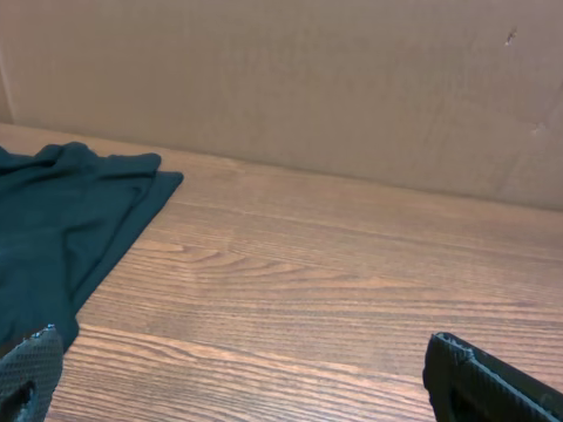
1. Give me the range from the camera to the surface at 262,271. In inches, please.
roughly 15.2 inches
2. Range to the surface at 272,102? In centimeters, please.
roughly 56.6 centimeters
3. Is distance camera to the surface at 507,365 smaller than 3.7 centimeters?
nope
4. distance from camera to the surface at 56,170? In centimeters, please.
roughly 45.3 centimeters
